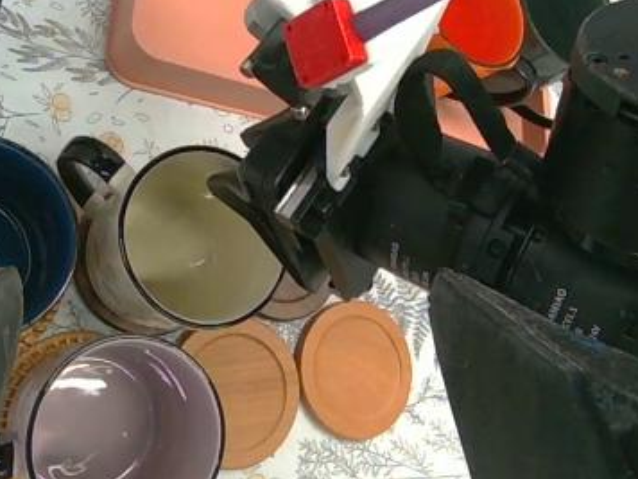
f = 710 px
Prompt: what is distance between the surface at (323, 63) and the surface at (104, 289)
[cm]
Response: It's about 22.0 centimeters.

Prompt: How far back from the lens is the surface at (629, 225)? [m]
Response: Maybe 0.199 meters.

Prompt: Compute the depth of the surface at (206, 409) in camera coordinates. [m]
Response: The surface at (206, 409) sits about 0.328 meters away.

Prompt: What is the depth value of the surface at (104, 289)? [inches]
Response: Estimated at 14.1 inches.

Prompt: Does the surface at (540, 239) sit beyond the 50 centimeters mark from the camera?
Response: No

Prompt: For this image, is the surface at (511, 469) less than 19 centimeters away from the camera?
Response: Yes

